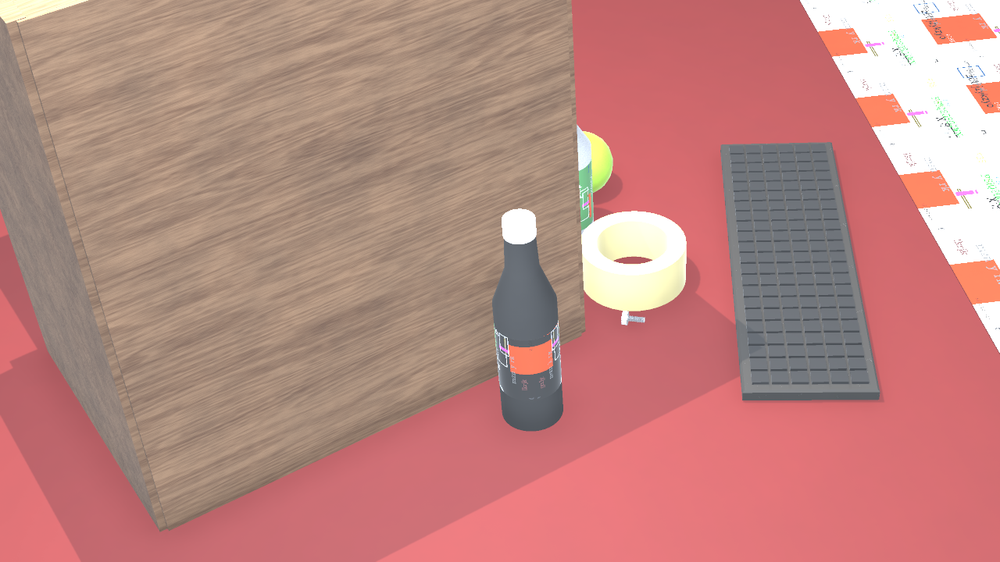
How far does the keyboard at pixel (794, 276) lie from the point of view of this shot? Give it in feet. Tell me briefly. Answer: Looks like 5.2 ft.
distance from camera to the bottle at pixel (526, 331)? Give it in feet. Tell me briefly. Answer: Approximately 4.5 ft.
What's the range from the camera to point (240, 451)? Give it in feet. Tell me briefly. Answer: It's about 4.5 ft away.
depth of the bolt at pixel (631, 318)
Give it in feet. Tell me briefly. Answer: Close to 5.1 ft.
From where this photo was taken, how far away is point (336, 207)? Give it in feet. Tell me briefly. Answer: Maybe 4.3 ft.
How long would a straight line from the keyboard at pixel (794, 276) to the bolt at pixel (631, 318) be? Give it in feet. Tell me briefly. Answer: Estimated: 0.6 ft.
